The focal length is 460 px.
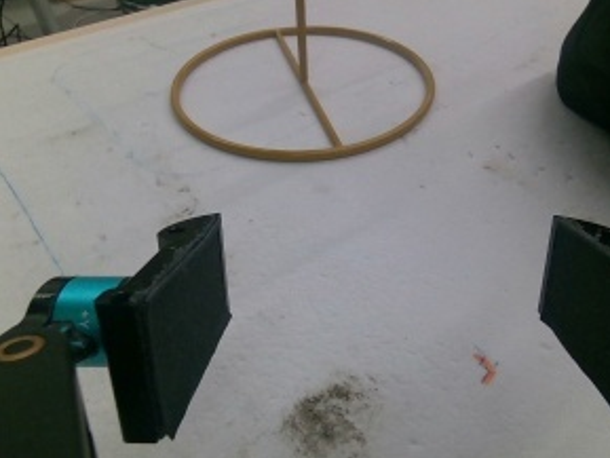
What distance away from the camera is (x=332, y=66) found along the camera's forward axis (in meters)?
0.306

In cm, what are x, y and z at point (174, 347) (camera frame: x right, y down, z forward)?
(-2.2, 2.0, 7.9)

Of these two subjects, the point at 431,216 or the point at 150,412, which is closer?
the point at 150,412

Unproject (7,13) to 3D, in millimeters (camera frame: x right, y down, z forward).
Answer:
(-1199, -872, 1975)

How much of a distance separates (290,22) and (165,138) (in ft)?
0.559

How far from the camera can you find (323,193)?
0.216m

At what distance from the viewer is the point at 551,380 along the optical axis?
0.143 meters

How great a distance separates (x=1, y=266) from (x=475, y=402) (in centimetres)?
18.7

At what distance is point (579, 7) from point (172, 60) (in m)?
0.339

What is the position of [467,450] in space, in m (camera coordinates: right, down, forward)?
(0.048, 0.065, 0.130)

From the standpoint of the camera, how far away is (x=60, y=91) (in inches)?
11.65

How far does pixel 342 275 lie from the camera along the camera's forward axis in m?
0.180

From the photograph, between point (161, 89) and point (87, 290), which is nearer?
point (87, 290)

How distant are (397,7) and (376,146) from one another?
205 millimetres

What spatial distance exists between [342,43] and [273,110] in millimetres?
103

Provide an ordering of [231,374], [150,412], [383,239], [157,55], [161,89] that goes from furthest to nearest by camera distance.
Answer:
[157,55], [161,89], [383,239], [231,374], [150,412]

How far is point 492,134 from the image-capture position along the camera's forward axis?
0.245 metres

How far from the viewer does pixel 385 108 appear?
0.267 meters

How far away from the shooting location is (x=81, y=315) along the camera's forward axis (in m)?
0.079

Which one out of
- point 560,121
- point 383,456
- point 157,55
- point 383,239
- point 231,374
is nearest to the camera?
point 383,456

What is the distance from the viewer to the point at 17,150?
25.2cm

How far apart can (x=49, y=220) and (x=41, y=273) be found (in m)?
0.032

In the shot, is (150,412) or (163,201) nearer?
(150,412)
